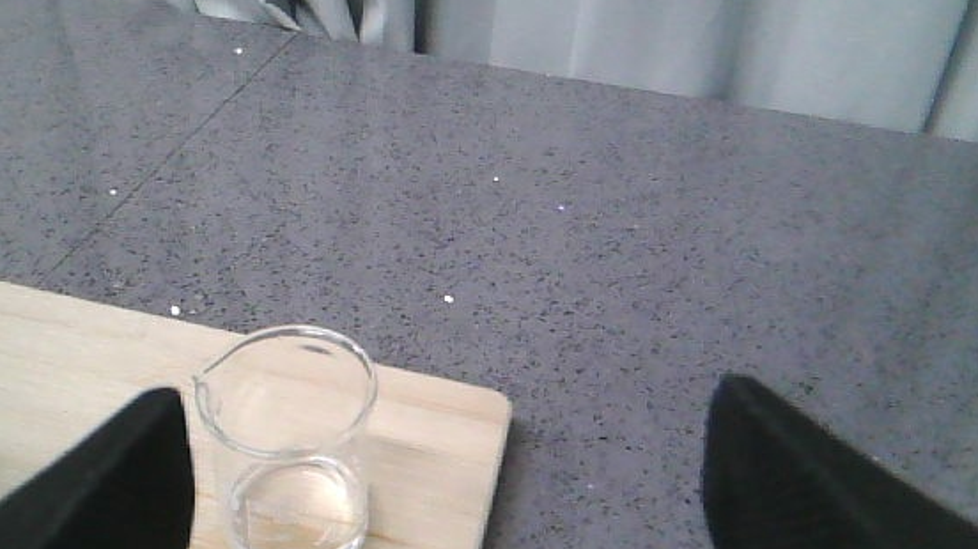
Prompt: Where does the wooden board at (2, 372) sit laterally compared with the fingertips (inches)?
Response: 6.4 in left

Prompt: How far must you still advance to be level with the wooden board (inches)?
Response: 7.1 in

